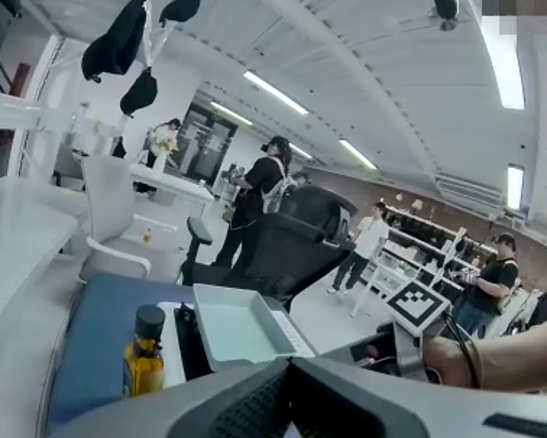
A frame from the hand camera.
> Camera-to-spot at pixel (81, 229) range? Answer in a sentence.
The estimated depth of the spot at pixel (81, 229) from the camera is 0.79 metres.
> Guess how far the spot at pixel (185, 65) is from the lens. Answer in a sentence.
As far as I can tell, the spot at pixel (185, 65) is 3.84 metres from the camera.
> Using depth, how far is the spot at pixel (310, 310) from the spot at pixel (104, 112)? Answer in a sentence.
The distance of the spot at pixel (310, 310) from the spot at pixel (104, 112) is about 4.77 metres.
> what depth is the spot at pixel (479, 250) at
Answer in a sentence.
From where the picture was taken, the spot at pixel (479, 250) is about 2.70 metres away.
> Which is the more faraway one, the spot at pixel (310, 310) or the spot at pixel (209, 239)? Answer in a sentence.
Comparing how far the spot at pixel (310, 310) and the spot at pixel (209, 239) are from the camera, the farther is the spot at pixel (310, 310).
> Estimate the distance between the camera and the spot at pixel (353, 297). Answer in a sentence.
Along the camera's viewing axis, the spot at pixel (353, 297) is 3.19 metres out.
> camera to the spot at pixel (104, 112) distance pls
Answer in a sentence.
From where the picture was taken, the spot at pixel (104, 112) is about 3.35 metres away.
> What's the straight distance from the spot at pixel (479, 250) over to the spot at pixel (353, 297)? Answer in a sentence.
A straight line from the spot at pixel (479, 250) to the spot at pixel (353, 297) would be 2.29 metres long.
